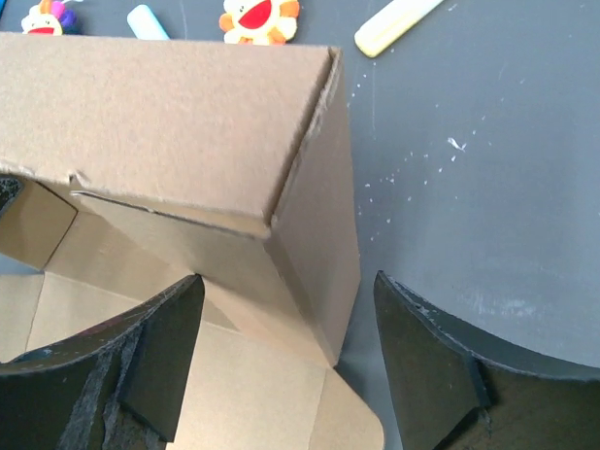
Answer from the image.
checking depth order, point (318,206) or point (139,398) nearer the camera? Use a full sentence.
Of the two, point (318,206) and point (139,398), the one nearest the camera is point (139,398).
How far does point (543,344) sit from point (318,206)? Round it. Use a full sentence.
The real-world distance between point (318,206) and point (543,344) is approximately 0.19 meters.
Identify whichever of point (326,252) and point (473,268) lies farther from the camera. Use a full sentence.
Between point (473,268) and point (326,252), the one that lies farther from the camera is point (473,268).
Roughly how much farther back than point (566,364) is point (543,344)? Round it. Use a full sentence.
Along the depth axis, point (543,344) lies beyond point (566,364) by 0.16 meters.
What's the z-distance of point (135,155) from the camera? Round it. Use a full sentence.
The image puts point (135,155) at a depth of 0.10 meters.
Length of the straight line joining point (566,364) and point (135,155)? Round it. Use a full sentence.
As the crow flies, point (566,364) to point (135,155) is 0.11 meters.
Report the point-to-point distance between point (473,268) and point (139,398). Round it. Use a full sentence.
As the crow flies, point (473,268) to point (139,398) is 0.22 meters.
